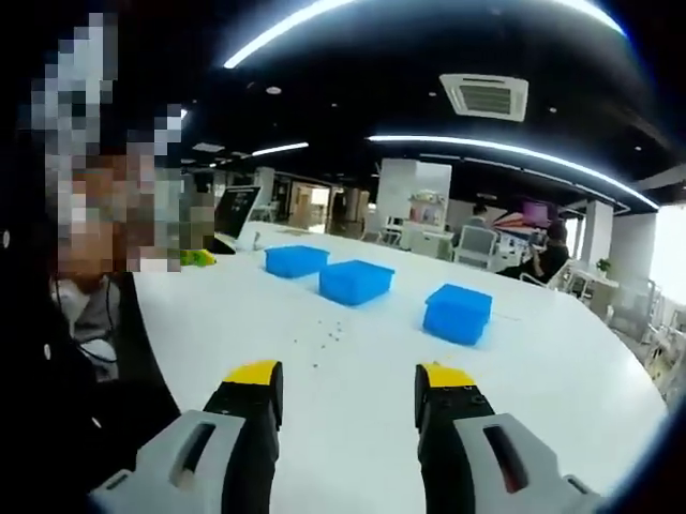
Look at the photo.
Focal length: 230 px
1. Guess how far pixel [483, 254] is from the lens. Give it in centimetres. Round it.
Approximately 241 centimetres
2. distance camera pixel [352, 209]
Give it in centimetres. Round it.
Approximately 461 centimetres
3. Check the photo: how much farther is pixel [431, 235] than pixel [506, 401] in centimetres? Round it.
Approximately 303 centimetres
4. In terms of depth, which comes first from the camera: pixel [194, 127] or pixel [429, 299]?
Pixel [429, 299]
5. Pixel [451, 391] is how far from the camera in centimetres? Round it.
Approximately 7 centimetres
